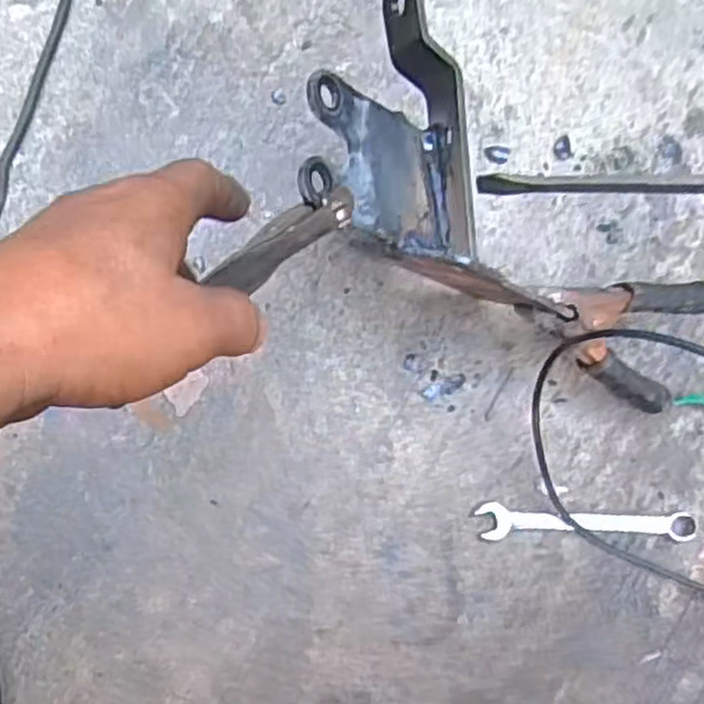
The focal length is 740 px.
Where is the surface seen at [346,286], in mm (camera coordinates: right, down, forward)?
(-7, -47, 578)

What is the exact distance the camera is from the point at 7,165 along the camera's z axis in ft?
1.797

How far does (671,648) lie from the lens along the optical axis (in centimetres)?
57.6

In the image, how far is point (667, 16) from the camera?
68.1cm

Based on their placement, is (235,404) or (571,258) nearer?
(235,404)

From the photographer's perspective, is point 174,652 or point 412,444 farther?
point 412,444

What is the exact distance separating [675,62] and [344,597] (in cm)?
49.2

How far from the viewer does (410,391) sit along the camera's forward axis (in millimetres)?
572

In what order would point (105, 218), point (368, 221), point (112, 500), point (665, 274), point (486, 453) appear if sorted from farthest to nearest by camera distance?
1. point (665, 274)
2. point (486, 453)
3. point (112, 500)
4. point (368, 221)
5. point (105, 218)

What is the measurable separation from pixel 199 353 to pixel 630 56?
1.801 feet

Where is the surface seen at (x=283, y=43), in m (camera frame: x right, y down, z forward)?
(-0.058, -0.234, 0.613)

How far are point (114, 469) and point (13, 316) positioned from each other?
13.68 inches

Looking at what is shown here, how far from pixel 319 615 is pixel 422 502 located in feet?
0.372

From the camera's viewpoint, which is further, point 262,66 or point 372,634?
point 262,66

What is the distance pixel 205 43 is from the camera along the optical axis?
0.602 meters

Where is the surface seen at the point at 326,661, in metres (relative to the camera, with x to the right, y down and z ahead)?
(-0.018, 0.226, 0.520)

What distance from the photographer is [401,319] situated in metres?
0.580

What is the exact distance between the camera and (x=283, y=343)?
56.3 cm

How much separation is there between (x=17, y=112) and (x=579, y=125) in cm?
43.3

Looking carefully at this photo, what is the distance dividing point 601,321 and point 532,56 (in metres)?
0.234

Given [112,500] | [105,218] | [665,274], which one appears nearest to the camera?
[105,218]

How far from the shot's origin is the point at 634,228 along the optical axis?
63.7cm

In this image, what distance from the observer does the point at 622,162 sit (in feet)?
2.121
